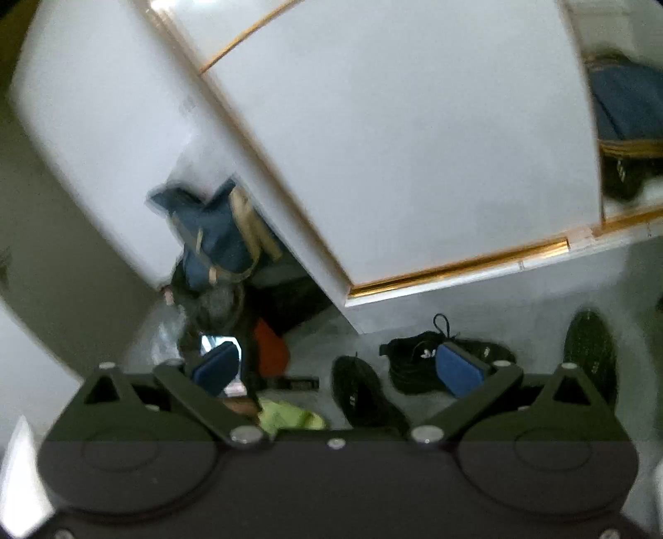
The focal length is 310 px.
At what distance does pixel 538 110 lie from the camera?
0.353m

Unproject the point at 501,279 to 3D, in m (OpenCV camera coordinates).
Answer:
(0.331, 0.013, 0.574)

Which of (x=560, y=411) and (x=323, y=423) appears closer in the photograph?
(x=560, y=411)

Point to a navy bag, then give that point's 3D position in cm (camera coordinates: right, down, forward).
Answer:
[215,236], at (-33.3, -9.5, 76.9)

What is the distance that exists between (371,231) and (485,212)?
0.221 metres

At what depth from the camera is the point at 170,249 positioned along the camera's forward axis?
136.6cm

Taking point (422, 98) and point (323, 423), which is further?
point (323, 423)

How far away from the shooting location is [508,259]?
54.9cm

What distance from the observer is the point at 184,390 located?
0.231ft

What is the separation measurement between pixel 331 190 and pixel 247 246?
341 mm

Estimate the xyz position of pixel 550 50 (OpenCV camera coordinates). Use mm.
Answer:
(303, -321, 276)

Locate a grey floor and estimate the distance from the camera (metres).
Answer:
[514, 299], 0.571 metres

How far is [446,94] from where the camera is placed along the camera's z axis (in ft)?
1.227

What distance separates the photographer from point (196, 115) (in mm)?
440

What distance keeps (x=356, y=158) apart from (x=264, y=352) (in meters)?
0.510

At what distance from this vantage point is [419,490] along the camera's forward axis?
4.0 centimetres

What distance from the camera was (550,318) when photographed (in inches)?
19.22

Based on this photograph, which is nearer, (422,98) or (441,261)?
(422,98)

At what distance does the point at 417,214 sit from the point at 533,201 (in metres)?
0.223
